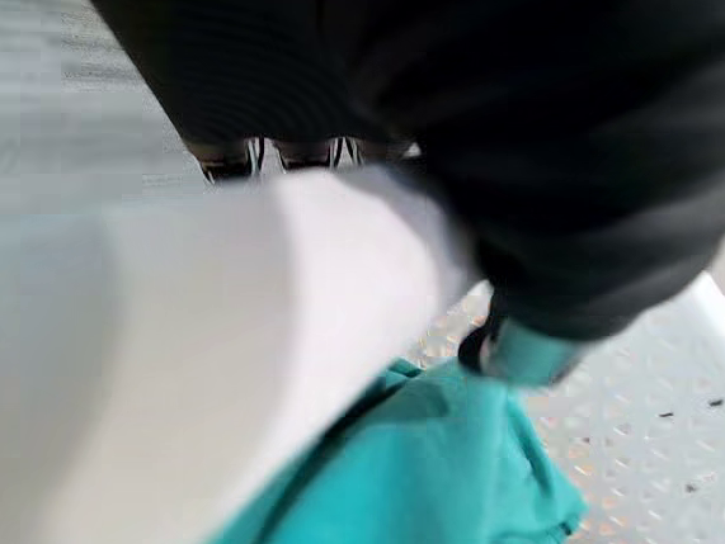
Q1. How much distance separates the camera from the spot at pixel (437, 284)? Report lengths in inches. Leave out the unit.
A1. 2.8

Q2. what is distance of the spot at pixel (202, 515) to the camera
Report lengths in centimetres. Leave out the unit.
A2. 5.2

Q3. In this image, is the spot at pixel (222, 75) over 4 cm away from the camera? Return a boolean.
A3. true

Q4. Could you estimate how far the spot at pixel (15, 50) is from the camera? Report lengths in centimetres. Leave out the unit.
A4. 51.4

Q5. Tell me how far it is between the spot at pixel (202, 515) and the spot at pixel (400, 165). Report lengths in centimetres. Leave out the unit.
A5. 6.2

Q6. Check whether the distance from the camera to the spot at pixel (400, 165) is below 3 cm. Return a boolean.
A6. false

